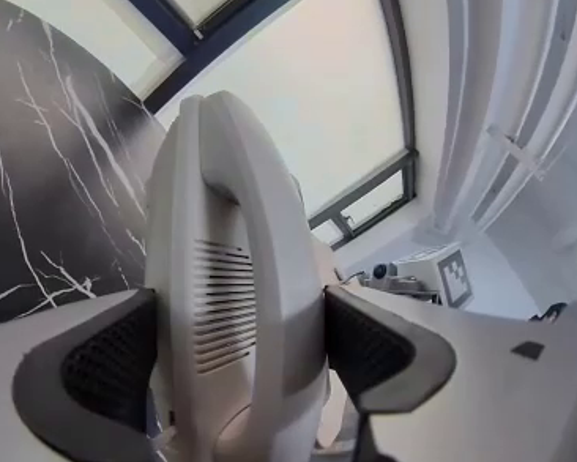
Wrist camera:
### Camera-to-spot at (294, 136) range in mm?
~1286 millimetres

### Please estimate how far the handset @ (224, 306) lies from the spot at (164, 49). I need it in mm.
~931 millimetres

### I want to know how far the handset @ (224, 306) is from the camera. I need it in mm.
~116 millimetres

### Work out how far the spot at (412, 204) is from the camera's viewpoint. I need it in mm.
~2616 millimetres

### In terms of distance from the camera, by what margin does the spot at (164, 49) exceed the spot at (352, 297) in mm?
~499 millimetres

